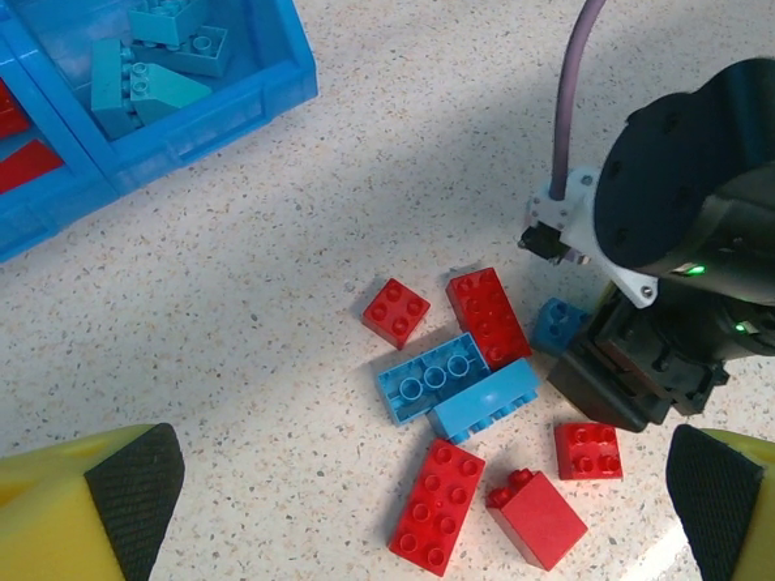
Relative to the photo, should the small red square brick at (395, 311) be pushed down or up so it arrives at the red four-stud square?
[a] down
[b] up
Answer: a
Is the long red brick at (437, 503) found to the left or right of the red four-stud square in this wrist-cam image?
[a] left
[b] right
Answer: a
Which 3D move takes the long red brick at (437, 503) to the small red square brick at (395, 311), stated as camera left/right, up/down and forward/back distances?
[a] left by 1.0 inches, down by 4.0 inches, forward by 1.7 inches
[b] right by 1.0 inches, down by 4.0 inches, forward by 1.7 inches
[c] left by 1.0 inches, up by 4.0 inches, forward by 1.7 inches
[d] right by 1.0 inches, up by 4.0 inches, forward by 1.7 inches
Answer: c
